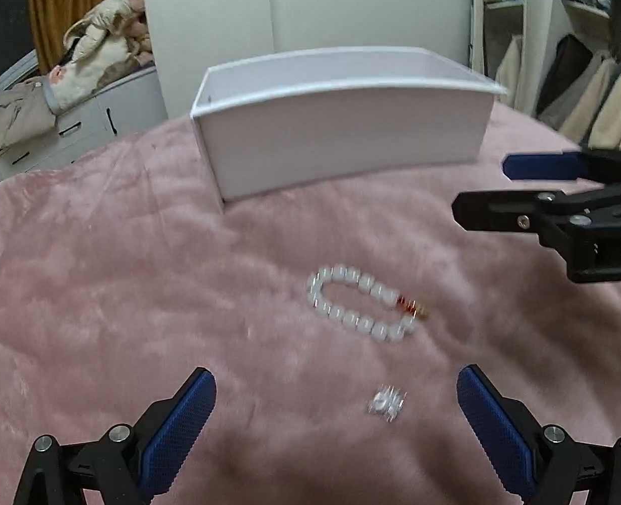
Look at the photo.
Out of the surface at column 247, row 31 and the surface at column 355, row 372, the one further from the camera is the surface at column 247, row 31.
Of the surface at column 321, row 396 and the surface at column 520, row 292, the one in front from the camera's view is the surface at column 321, row 396.
The surface at column 398, row 92 lies at roughly 23 cm from the camera.
The surface at column 547, row 432 lies at roughly 5 cm from the camera.
Measured from the camera, the surface at column 126, row 103 is 105 cm away.
The surface at column 520, row 292 and the surface at column 547, row 432 sit about 16 cm from each other.
